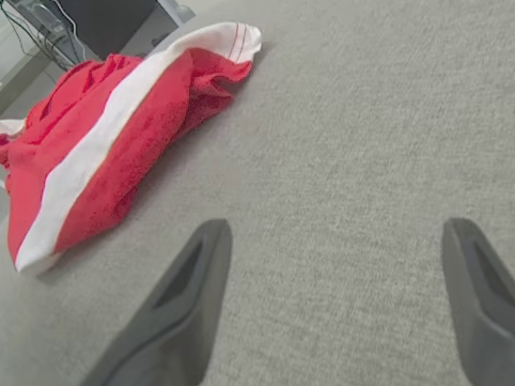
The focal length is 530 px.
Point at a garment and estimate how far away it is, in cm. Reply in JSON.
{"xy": [77, 152], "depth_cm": 29.2}
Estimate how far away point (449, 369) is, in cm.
13.7
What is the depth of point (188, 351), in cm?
8.0
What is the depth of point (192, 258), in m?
0.093
